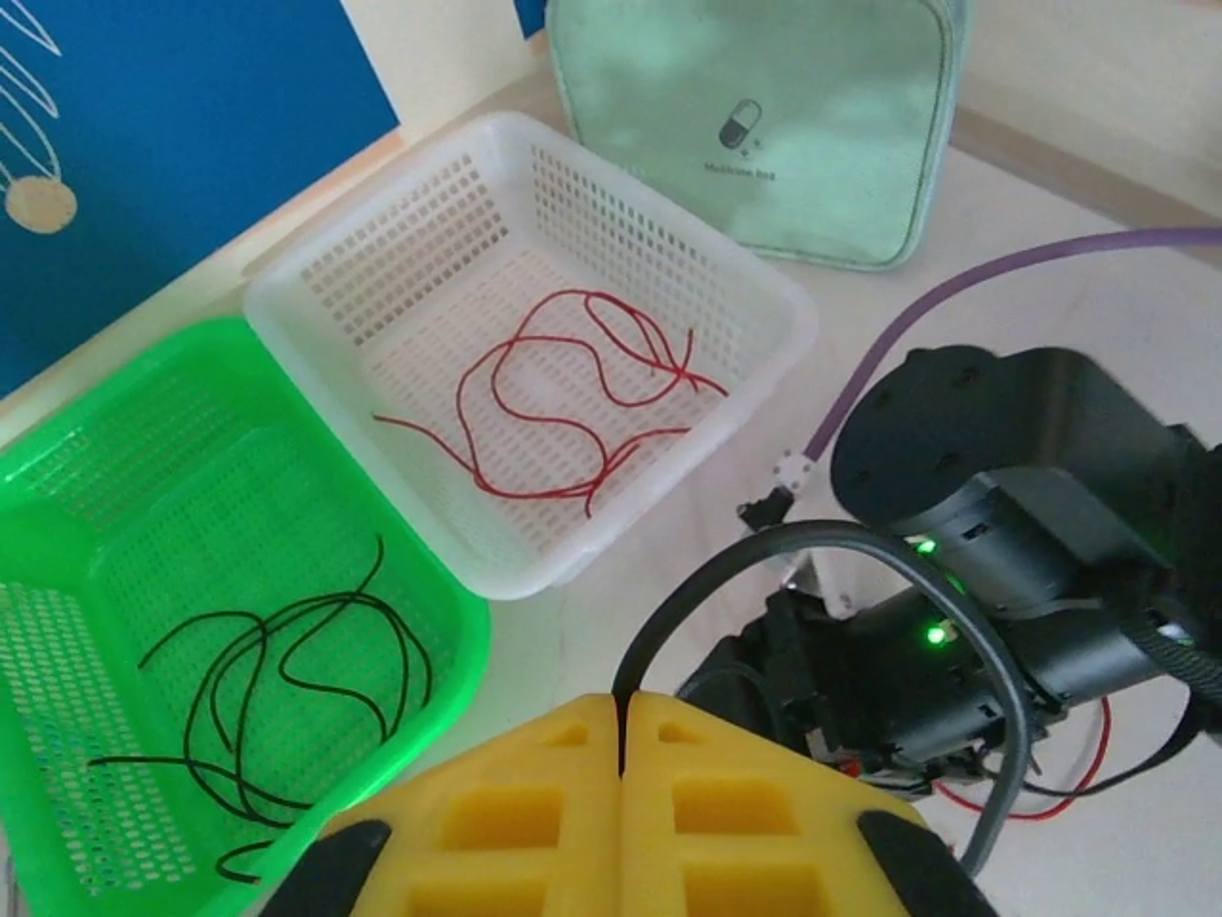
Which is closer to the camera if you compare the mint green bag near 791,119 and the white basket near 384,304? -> The mint green bag
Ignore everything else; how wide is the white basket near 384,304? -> ~26.3 cm
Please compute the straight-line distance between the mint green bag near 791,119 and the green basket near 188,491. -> ~52.6 cm
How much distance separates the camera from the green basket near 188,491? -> ~59.1 cm
